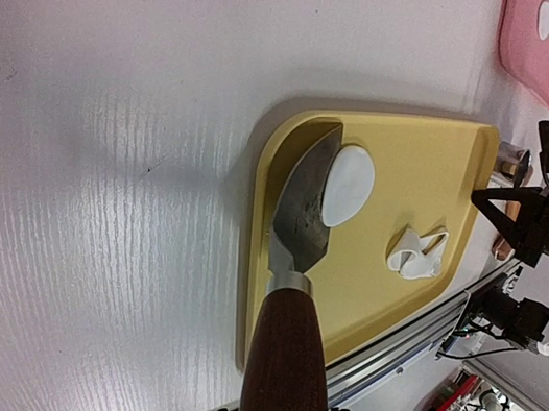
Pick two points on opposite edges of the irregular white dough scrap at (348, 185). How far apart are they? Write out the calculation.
True size: about 5.1 cm
Opposite edges: (335, 226), (361, 147)
Apparent size = sqrt((361 - 335)^2 + (226 - 147)^2) = 83 px
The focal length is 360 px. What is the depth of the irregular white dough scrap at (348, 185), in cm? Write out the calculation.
Depth = focal length * true size / apparent size = 360 * 5.1 / 83 = 22.1 cm
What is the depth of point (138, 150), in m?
0.140
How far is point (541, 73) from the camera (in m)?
0.373
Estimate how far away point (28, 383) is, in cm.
15.0
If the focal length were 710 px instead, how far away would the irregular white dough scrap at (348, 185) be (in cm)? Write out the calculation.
Depth = focal length * true size / apparent size = 710 * 5.1 / 83 = 43.6 cm
